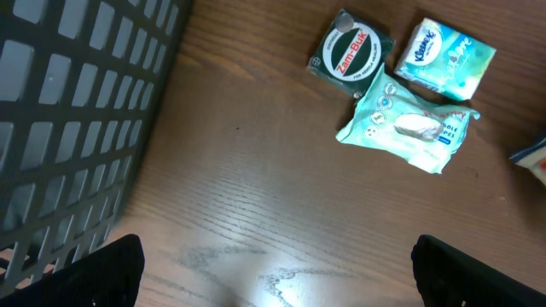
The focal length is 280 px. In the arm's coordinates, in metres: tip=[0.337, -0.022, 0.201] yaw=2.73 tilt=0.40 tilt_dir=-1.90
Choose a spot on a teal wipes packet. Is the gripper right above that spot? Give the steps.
Teal wipes packet: at (410, 127)
Going straight down, the gripper lands at: (280, 173)
Error right in the image: about 0.127 m
Error up in the image: about 0.051 m
Image right, in the arm's axes = (cos(yaw), sin(yaw)) = (cos(2.73), sin(2.73)) = (-0.916, 0.400)
Image up, in the arm's axes = (-sin(yaw), cos(yaw)) = (-0.400, -0.916)
Move = error right * image right + error up * image up = 0.127 * (-0.916, 0.400) + 0.051 * (-0.400, -0.916) = (-0.137, 0.004) m
Goal = tip + move = (0.337, -0.022) + (-0.137, 0.004) = (0.200, -0.018) m
Distance to move = sqrt((-0.137)^2 + 0.004^2) = 0.137 m
Lined up (within 0.02 m)? 0.137 >= 0.02, so no
